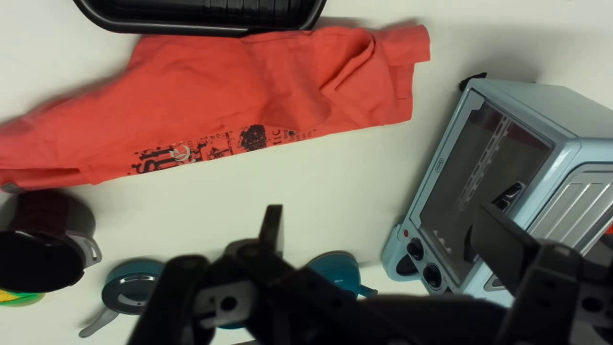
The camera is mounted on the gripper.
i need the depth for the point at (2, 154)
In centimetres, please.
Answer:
Close to 38.6 cm.
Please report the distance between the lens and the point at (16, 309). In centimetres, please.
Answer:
56.7 cm from the camera.
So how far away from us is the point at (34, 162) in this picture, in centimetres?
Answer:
40.2 cm, roughly.
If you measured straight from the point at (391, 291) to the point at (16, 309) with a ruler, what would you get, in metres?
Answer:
Somewhere around 0.741 m.
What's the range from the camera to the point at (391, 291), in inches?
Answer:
The camera is 33.9 in from the point at (391, 291).
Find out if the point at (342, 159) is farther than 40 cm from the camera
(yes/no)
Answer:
Yes
